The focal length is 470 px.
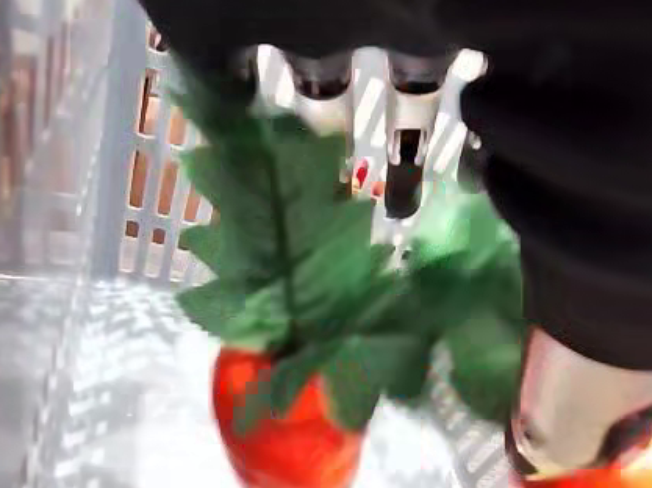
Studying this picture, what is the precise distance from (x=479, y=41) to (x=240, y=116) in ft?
0.26

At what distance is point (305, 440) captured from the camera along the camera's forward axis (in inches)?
5.38

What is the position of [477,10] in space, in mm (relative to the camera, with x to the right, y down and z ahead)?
(20, -31, 65)

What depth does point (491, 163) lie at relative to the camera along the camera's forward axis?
0.212 feet

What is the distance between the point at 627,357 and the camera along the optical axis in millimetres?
57

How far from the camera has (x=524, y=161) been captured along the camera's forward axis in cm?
5.2

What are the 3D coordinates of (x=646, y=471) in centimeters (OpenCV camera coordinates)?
(5.6, 4.0, 7.3)

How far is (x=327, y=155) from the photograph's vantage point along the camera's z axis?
0.14m

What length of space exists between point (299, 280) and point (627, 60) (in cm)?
8.9

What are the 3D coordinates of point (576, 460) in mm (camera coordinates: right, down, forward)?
(43, 37, 74)

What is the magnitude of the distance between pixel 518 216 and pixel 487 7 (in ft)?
0.09

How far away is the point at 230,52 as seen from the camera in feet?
0.38

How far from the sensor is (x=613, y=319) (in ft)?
0.18

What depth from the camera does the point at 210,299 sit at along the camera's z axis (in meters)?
0.12

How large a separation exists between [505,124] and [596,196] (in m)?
0.01

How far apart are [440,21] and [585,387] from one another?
0.188 ft

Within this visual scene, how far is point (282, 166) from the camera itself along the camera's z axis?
13.8 cm
